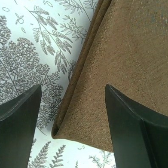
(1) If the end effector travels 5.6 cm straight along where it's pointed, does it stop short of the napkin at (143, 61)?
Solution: yes
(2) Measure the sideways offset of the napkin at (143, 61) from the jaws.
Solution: Maybe 99 mm to the right.
